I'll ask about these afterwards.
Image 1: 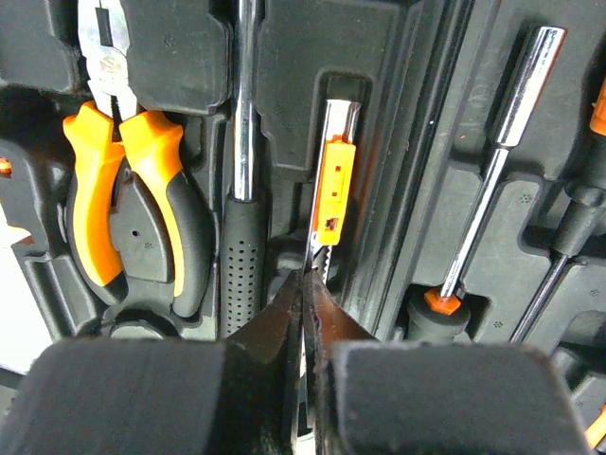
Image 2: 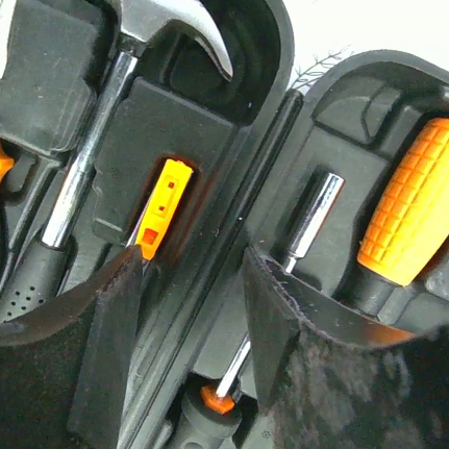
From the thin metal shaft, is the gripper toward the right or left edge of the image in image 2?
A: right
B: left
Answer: A
